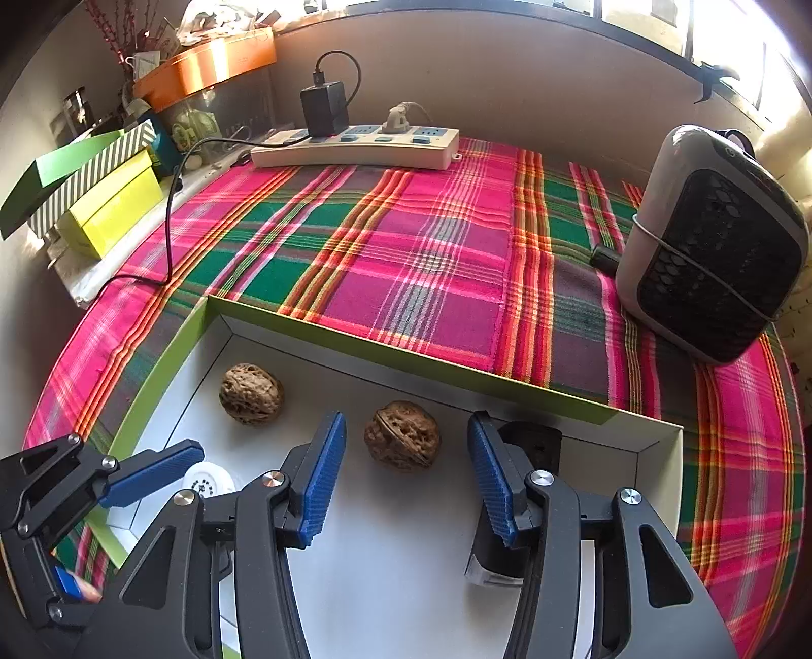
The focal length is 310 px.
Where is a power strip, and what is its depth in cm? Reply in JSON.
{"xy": [424, 147], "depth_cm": 26.3}
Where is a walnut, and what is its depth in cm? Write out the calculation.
Pixel: (401, 435)
Endpoints: (370, 420), (438, 451)
Apparent size = sqrt((438 - 370)**2 + (451 - 420)**2) = 75 px
Actual size ~ 2.8 cm
Distance = focal length * actual size / apparent size = 310 * 2.8 / 75 = 11.6 cm
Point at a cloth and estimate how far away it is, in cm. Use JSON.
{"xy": [466, 264], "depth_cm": 19.5}
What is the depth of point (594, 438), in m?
0.12
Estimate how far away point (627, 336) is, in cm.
15.7
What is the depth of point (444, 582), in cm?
9.6
